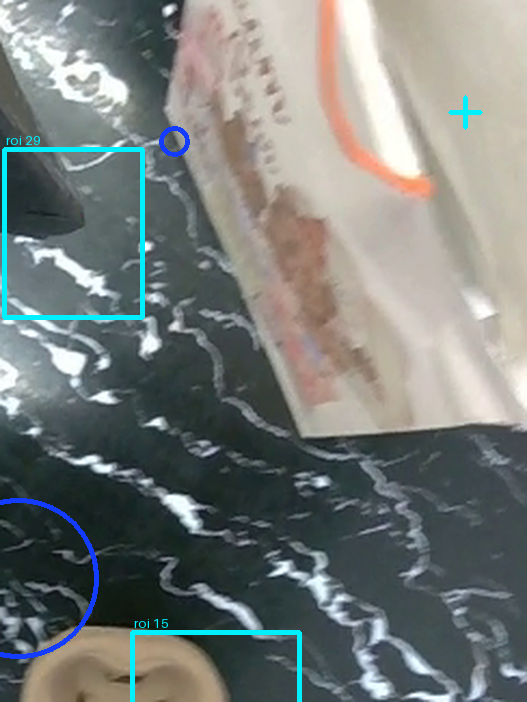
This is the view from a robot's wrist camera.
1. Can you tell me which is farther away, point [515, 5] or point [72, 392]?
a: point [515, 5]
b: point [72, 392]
b
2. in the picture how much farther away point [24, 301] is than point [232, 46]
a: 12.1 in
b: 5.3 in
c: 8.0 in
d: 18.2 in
b
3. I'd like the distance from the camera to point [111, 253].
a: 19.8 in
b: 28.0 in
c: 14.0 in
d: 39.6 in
a
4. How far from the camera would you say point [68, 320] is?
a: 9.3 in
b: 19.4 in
b
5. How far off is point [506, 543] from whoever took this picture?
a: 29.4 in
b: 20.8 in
b
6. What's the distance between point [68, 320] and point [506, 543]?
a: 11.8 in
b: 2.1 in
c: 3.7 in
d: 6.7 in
a
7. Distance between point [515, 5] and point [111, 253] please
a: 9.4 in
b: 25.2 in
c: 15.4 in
a
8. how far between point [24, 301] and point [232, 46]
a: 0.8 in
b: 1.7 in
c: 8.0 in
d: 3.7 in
c
